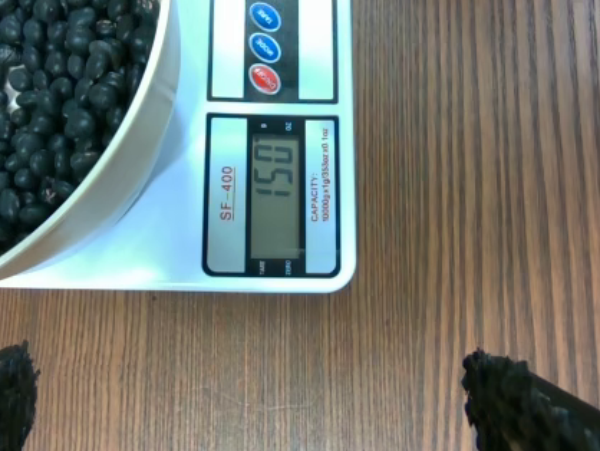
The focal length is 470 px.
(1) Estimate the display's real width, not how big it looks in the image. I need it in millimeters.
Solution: roughly 19 mm
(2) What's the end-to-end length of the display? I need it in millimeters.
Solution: roughly 51 mm
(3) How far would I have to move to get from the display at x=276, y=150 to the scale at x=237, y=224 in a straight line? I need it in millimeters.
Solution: roughly 35 mm
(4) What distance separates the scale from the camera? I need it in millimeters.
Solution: roughly 190 mm
